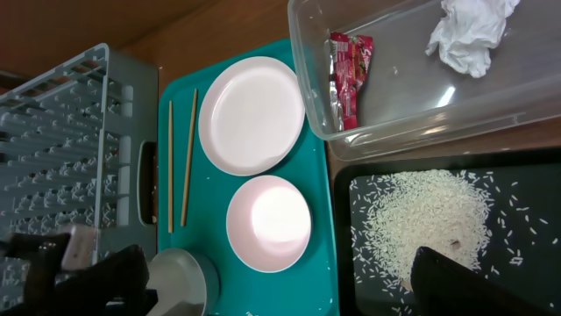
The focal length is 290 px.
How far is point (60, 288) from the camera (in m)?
0.065
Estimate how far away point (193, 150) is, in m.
0.493
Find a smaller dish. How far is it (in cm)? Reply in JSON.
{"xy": [267, 218], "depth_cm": 39.7}
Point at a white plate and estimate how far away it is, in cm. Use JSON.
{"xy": [252, 108], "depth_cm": 44.8}
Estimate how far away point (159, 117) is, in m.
0.555
